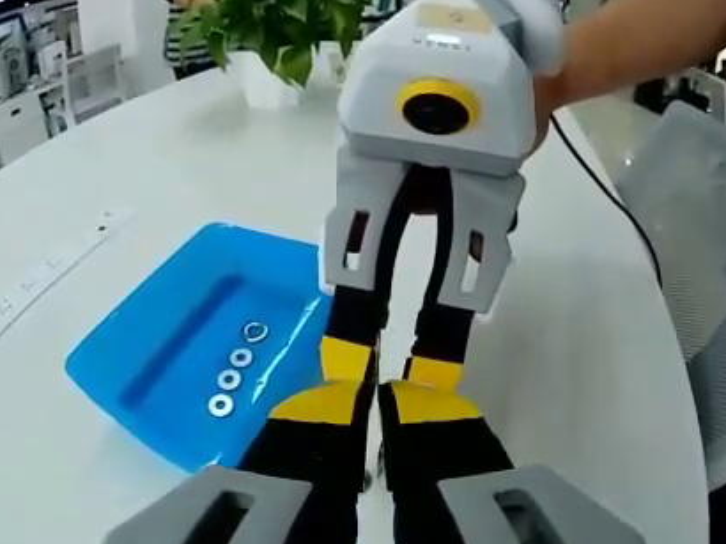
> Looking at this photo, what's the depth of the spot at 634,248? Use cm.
About 32.6 centimetres.
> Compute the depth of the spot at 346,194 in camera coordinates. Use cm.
About 14.5 centimetres.
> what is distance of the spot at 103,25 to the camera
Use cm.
About 208.3 centimetres.
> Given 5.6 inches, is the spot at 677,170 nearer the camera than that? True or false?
False.
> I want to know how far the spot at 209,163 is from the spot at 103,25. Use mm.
About 3162 millimetres.
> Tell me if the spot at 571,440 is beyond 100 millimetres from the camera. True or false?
True.
